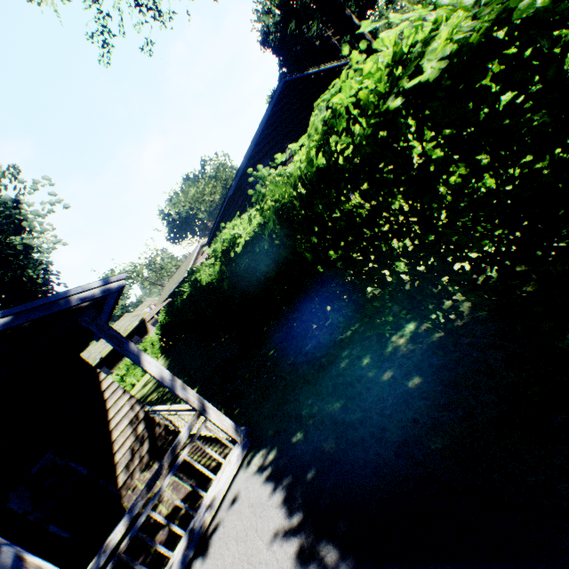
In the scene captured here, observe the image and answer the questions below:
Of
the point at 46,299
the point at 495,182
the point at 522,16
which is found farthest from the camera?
the point at 46,299

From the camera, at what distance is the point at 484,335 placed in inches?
130

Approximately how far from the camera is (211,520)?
448 cm

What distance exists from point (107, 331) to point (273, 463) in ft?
10.9

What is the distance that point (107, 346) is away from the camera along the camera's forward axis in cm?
3531

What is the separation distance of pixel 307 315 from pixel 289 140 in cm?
1202

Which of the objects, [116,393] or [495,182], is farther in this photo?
[116,393]

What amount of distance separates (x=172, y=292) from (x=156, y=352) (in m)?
19.4

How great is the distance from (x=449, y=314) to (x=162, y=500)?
21.8 ft

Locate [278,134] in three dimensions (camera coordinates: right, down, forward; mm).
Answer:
(-292, -7578, 14391)

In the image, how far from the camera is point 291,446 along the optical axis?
436 centimetres

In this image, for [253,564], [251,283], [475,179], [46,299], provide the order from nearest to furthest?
[475,179], [253,564], [46,299], [251,283]

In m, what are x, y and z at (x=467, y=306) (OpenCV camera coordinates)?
(2.45, 0.29, 3.82)

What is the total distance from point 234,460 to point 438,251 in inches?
181

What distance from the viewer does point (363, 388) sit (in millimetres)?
4141

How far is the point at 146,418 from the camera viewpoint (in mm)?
8633

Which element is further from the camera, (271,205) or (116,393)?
(116,393)

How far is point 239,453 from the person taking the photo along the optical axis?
4922mm

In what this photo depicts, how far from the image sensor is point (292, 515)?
135 inches

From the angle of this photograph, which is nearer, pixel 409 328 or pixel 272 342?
pixel 409 328

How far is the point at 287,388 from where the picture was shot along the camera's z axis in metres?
5.71

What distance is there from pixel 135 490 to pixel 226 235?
727 centimetres

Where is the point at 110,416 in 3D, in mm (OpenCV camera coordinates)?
(-4983, 3785, 8156)
